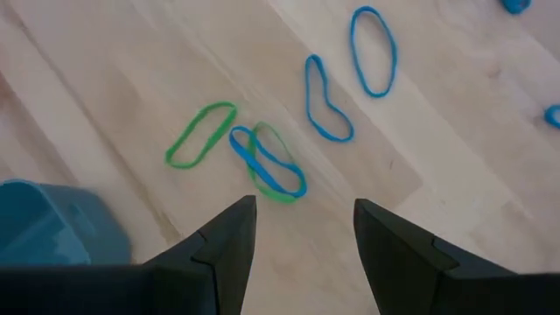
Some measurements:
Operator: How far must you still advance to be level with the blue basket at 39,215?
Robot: ~117 mm
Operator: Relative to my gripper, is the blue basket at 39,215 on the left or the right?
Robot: left
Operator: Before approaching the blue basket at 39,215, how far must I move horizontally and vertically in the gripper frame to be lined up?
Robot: left: 223 mm, then down: 78 mm
